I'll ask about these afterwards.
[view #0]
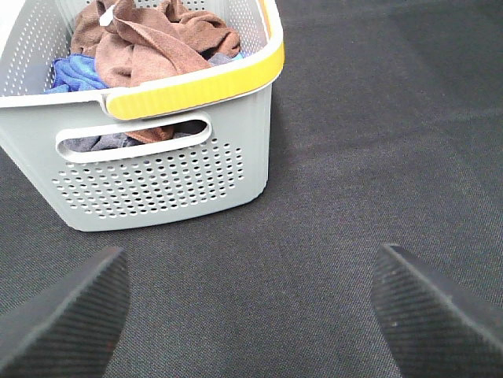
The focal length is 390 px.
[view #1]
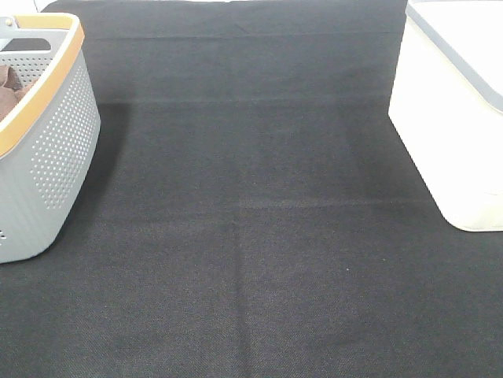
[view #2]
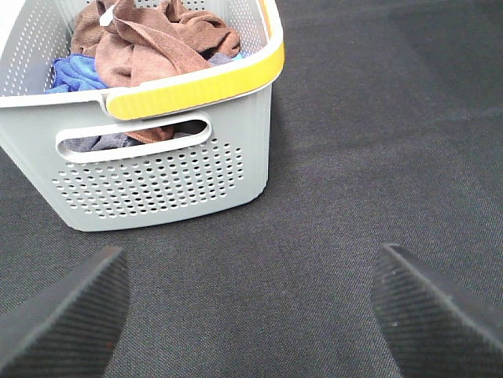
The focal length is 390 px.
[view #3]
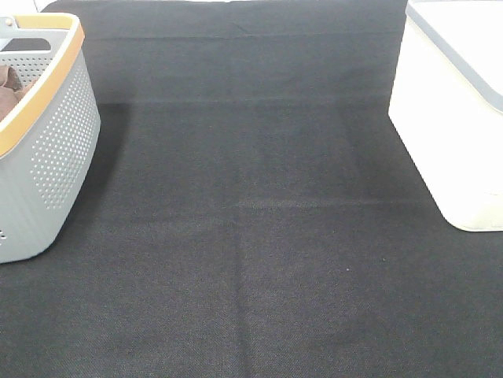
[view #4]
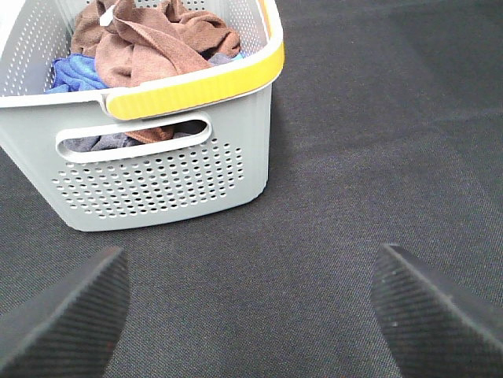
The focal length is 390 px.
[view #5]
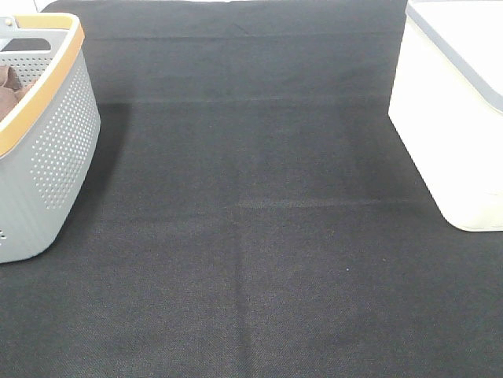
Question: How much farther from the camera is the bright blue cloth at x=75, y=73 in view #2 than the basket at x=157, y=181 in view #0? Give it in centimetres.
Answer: 12.1 cm

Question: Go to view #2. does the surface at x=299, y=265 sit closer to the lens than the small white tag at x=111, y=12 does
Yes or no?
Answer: yes

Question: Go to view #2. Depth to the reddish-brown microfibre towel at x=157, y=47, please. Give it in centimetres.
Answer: approximately 41.3 cm

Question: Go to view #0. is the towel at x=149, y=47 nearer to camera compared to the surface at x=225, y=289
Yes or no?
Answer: no

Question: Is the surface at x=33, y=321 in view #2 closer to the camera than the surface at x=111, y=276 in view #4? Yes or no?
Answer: yes

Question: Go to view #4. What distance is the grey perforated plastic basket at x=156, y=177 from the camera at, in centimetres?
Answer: approximately 34.6 cm

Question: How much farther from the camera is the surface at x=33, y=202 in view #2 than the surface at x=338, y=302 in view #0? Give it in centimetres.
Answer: 9.0 cm

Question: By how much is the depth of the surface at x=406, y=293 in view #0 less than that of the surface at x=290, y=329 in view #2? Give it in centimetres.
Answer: 23.6 cm

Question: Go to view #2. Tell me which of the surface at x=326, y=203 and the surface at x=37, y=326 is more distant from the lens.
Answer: the surface at x=326, y=203

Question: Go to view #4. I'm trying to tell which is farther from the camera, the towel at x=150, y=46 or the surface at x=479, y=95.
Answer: the surface at x=479, y=95

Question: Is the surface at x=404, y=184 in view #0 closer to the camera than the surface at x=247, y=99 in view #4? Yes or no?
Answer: no

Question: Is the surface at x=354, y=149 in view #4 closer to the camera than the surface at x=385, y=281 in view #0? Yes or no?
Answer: no

